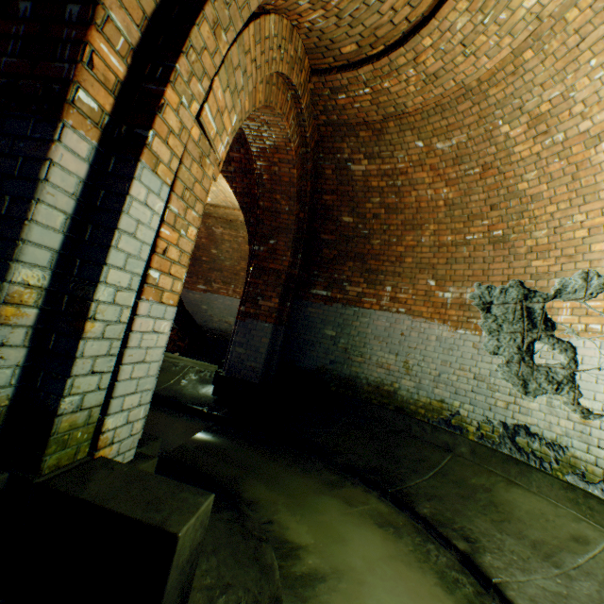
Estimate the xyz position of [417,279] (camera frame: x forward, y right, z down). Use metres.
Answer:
(5.31, 2.03, -0.39)

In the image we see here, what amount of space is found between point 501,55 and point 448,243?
8.16 feet

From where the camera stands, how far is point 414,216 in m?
5.15

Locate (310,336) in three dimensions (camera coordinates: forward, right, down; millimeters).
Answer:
(6008, 178, 685)

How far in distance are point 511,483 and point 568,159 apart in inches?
149

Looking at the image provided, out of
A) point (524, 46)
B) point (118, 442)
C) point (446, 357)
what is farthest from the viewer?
point (446, 357)

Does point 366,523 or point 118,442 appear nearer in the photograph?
point 118,442

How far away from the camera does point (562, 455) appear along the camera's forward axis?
11.1ft

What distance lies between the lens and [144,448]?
2141mm

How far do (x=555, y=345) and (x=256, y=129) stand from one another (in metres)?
4.77

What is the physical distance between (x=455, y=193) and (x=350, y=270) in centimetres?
217

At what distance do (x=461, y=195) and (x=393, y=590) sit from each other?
4.71 meters

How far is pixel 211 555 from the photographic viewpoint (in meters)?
1.88

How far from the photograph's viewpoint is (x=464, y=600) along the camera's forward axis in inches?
86.7

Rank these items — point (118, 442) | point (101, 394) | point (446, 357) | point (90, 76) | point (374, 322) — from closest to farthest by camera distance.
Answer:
point (90, 76), point (101, 394), point (118, 442), point (446, 357), point (374, 322)

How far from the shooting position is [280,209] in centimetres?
535

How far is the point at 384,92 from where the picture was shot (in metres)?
3.73

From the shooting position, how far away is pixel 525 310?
13.4ft

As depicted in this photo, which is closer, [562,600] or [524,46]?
[562,600]

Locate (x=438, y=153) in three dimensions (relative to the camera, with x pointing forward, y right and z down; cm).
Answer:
(438, 198, -216)

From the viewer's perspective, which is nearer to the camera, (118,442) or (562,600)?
(118,442)

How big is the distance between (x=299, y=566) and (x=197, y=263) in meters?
11.1

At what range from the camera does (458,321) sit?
4789 mm
